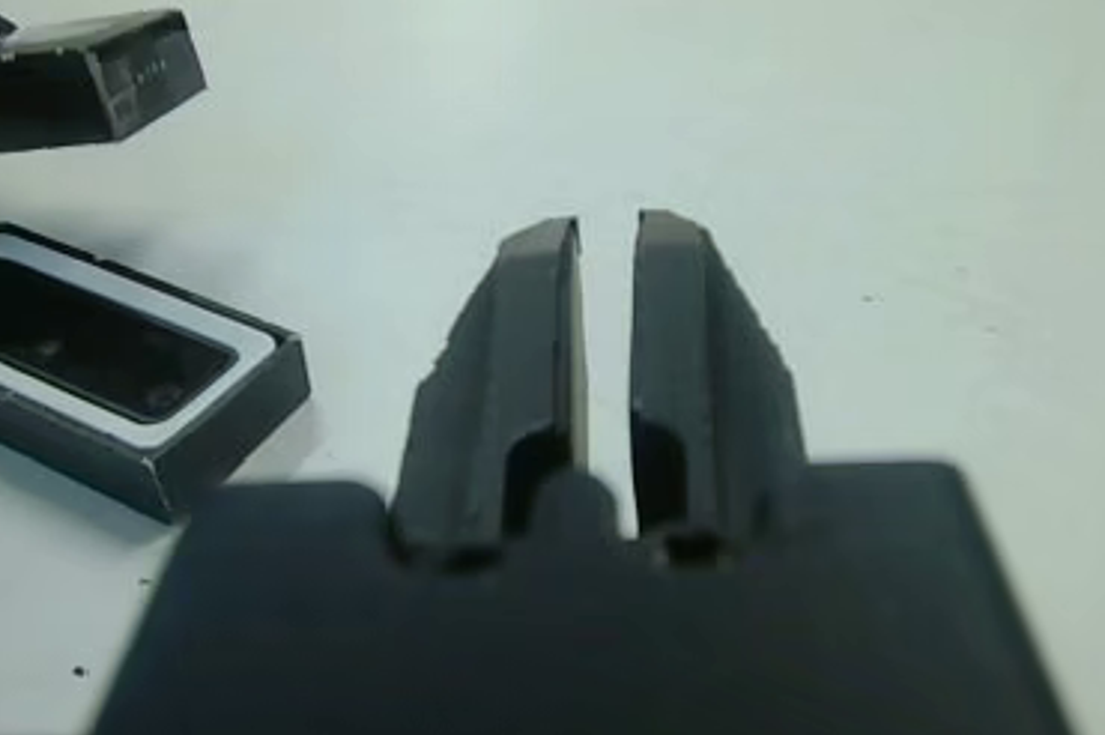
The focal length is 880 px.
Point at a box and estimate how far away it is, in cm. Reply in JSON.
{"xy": [150, 461], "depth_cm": 19.1}
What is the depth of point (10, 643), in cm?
17.5
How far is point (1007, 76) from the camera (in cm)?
46.0
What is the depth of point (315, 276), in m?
0.281
